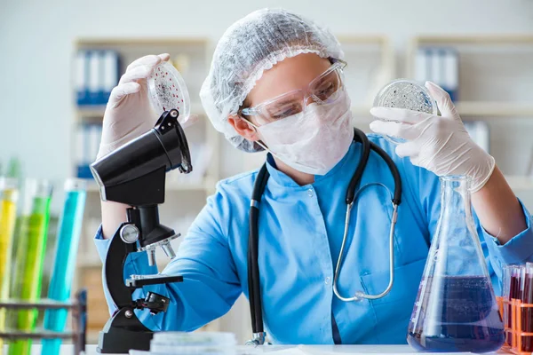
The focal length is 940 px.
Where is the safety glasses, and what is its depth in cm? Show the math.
Location: (300, 97)
Endpoints: (241, 115), (343, 77)
Apparent size = √((343 − 241)² + (115 − 77)²) = 109 px
Physical size ≈ 18.2 cm
Distance from the camera = focal length × physical size ÷ apparent size = 940 × 18.2 ÷ 109 = 157.0 cm
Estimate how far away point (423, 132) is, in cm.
136.8
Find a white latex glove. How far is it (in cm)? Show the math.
Location: (436, 139)
Endpoints: (372, 107), (491, 174)
Apparent size = √((491 − 372)² + (174 − 107)²) = 137 px
Physical size ≈ 19.8 cm
Distance from the camera = focal length × physical size ÷ apparent size = 940 × 19.8 ÷ 137 = 135.9 cm
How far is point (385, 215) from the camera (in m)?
1.565
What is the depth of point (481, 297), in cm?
121.1
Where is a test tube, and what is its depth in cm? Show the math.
Location: (507, 298)
Endpoints: (507, 343), (508, 264)
Apparent size = √((508 − 507)² + (343 − 264)²) = 79 px
Physical size ≈ 10.5 cm
Distance from the camera = focal length × physical size ÷ apparent size = 940 × 10.5 ÷ 79 = 124.9 cm
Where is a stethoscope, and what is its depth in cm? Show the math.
Location: (349, 205)
Endpoints: (248, 342), (393, 162)
Apparent size = √((393 − 248)² + (342 − 162)²) = 231 px
Physical size ≈ 38.1 cm
Distance from the camera = focal length × physical size ÷ apparent size = 940 × 38.1 ÷ 231 = 155.0 cm
